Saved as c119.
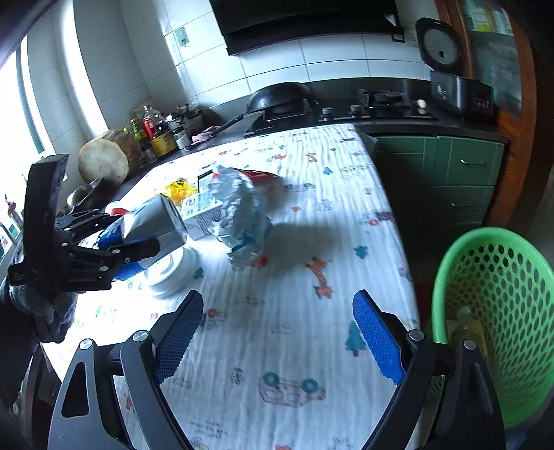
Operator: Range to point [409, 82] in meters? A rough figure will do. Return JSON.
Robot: {"result_m": 0.74}
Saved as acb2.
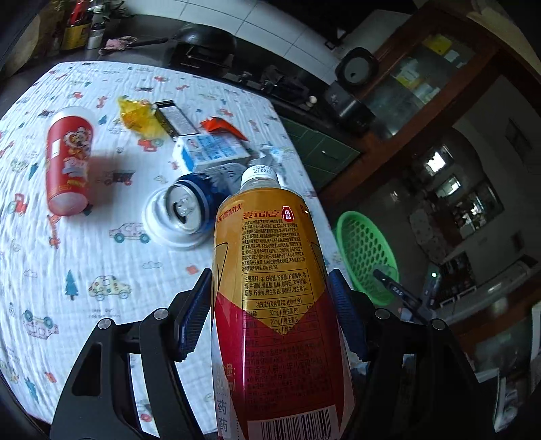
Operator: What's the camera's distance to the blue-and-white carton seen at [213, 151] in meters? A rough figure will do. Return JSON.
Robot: {"result_m": 0.29}
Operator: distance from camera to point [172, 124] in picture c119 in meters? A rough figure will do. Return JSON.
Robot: {"result_m": 0.85}
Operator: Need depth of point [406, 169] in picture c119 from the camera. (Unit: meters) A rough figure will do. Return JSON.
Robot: {"result_m": 0.62}
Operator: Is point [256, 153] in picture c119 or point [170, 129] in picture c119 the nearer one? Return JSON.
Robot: {"result": "point [256, 153] in picture c119"}
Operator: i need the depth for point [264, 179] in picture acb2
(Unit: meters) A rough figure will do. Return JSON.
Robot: {"result_m": 0.14}
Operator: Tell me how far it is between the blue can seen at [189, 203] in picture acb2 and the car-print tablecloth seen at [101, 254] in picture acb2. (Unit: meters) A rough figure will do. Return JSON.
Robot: {"result_m": 0.12}
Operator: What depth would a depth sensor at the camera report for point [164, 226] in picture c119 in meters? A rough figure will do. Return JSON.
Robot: {"result_m": 0.19}
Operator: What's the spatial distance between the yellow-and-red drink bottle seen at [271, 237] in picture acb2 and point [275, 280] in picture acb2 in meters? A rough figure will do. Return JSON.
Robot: {"result_m": 0.02}
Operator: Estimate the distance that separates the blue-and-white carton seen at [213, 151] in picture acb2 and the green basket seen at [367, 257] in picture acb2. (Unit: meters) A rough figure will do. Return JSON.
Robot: {"result_m": 0.55}
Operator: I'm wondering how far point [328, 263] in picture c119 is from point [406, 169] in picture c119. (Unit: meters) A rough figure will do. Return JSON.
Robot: {"result_m": 0.63}
